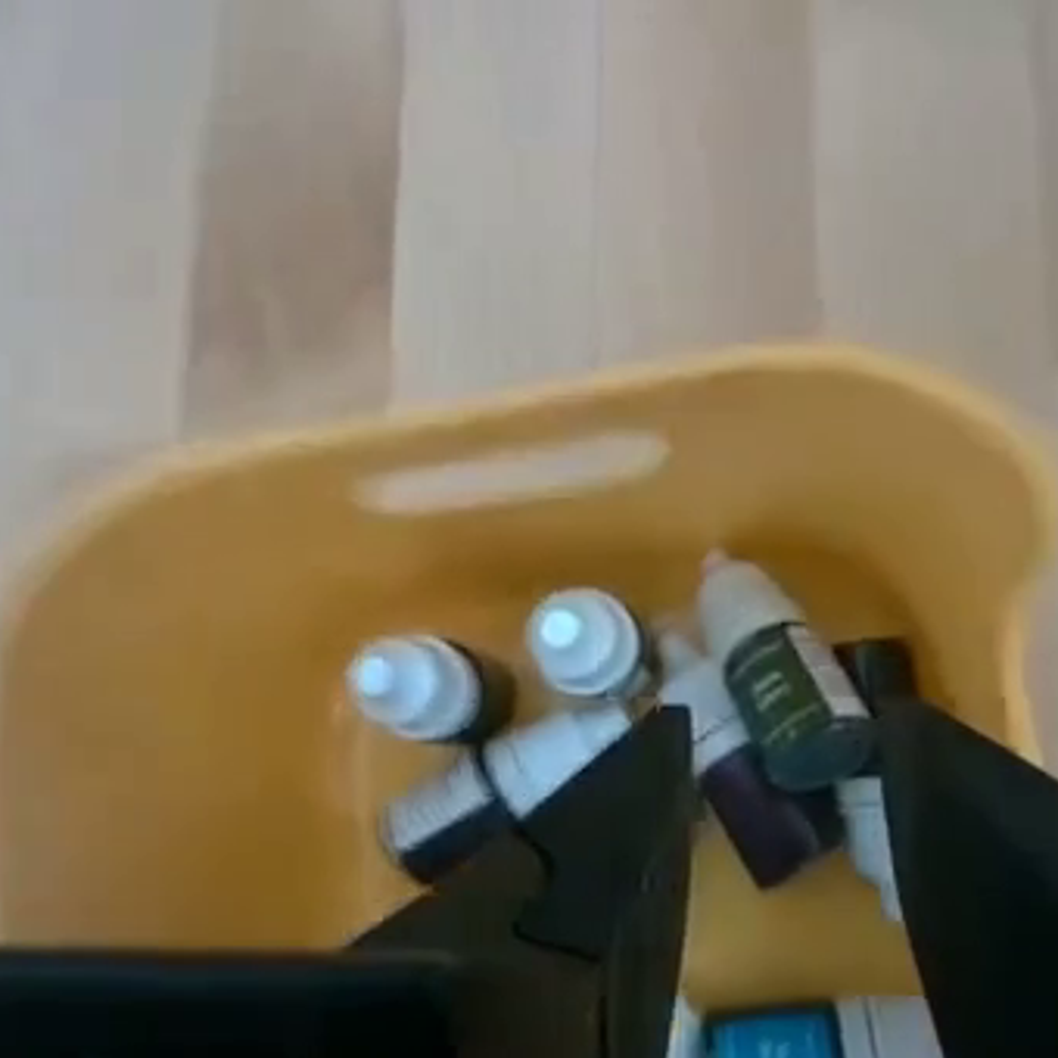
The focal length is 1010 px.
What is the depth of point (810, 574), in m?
0.185
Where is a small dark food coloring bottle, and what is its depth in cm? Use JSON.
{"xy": [804, 714], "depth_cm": 15.7}
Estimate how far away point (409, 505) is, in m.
0.146
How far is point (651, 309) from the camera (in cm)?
20.6
